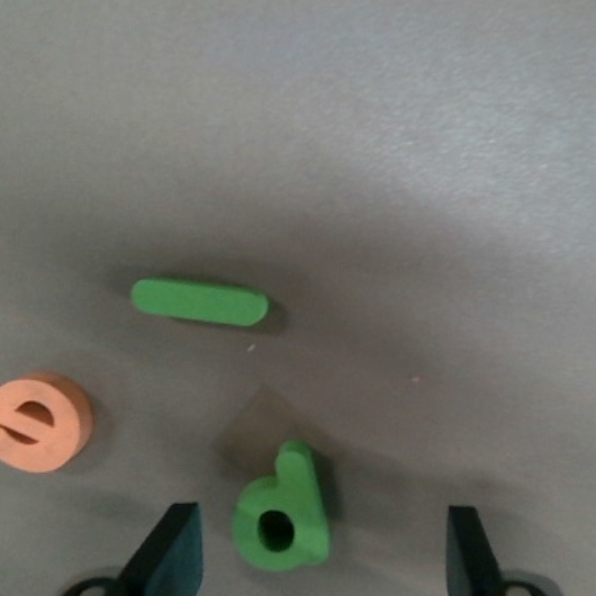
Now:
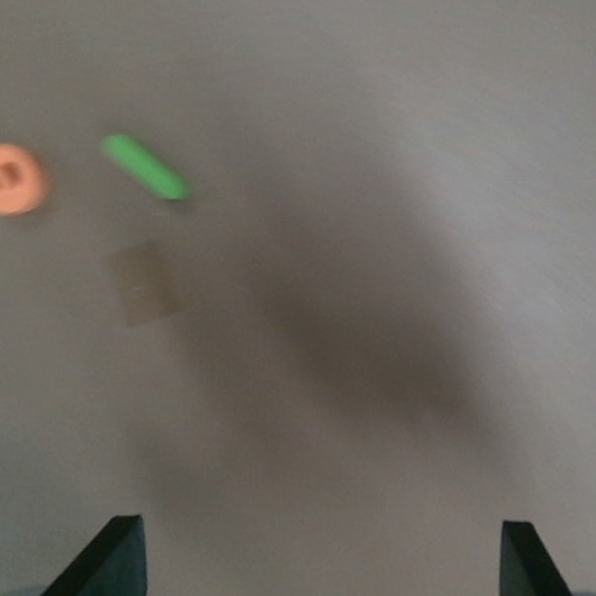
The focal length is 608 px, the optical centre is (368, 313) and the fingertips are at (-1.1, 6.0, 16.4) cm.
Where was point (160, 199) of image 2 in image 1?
[243, 329]
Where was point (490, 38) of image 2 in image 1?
out of view
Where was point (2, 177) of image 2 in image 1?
[29, 424]
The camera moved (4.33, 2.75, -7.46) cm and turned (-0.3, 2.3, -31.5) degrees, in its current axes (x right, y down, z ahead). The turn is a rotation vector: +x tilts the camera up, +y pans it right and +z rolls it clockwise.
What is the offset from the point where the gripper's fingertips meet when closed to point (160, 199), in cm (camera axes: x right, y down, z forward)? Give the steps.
In image 1: (243, 329)
Lens distortion: small
Without the rotation = (243, 329) rotated by (0.3, -2.3, 31.5) degrees = (230, 251)
Disparity in x = 230 - 160 = 70 px
Pixels from centre = 230 - 368 = -138 px
Depth = (focal length * move right - pixels from centre * move ahead) / disparity = (608 * 4.33 - (-138) * (-7.46)) / 70 = (2632.64 - 1029.48) / 70 = 1603.16 / 70 = 22.9 cm
Right of the camera = (x - centre x) * depth / focal length = (160 - 368) * 22.9 / 608 = -7.8 cm
Down from the camera = (y - centre y) * depth / focal length = (199 - 313) * 22.9 / 608 = -4.3 cm
From the fingertips = (right, down, depth) - fingertips = (-7.8, -4.3, 22.9) - (-1.1, 6.0, 16.4) = (-6.7, -10.3, 6.5) cm
Is that point where the fingertips would close? no
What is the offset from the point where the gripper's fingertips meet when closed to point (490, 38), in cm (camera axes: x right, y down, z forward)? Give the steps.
In image 1: out of view, so can't triangulate
Depth ~ 21.7 cm
Right of the camera = (x - centre x) * depth / focal length = (490 - 368) * 21.7 / 608 = 4.4 cm
Down from the camera = (y - centre y) * depth / focal length = (38 - 313) * 21.7 / 608 = -9.8 cm
From the fingertips = (right, down, depth) - fingertips = (4.4, -9.8, 21.7) - (-1.1, 6.0, 16.4) = (5.5, -15.8, 5.3) cm
Is that point where the fingertips would close? no
